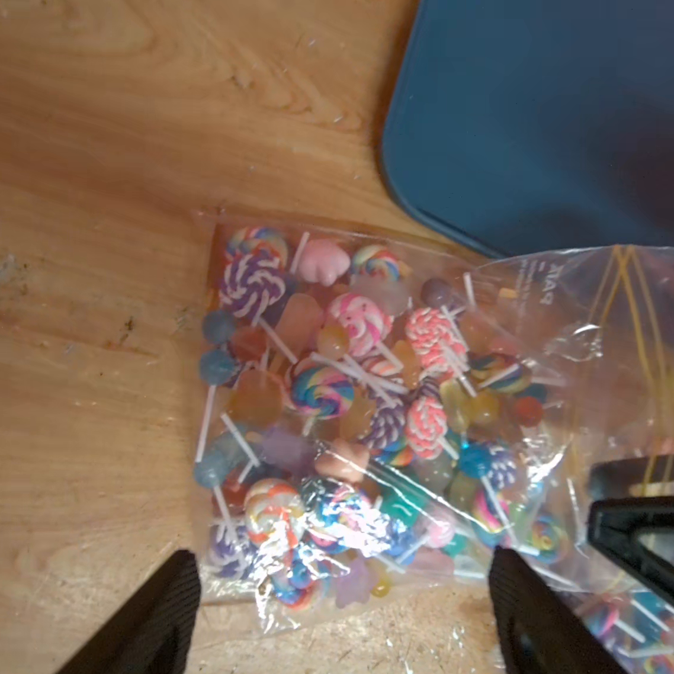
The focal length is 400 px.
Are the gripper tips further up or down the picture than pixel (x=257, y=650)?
The gripper tips are further up in the picture.
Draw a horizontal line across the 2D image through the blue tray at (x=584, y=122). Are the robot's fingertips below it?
Yes.
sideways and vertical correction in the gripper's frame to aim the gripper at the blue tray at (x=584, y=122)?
You'd move 5.9 inches right and 3.6 inches up.
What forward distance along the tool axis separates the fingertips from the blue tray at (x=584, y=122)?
Roughly 8.4 inches.
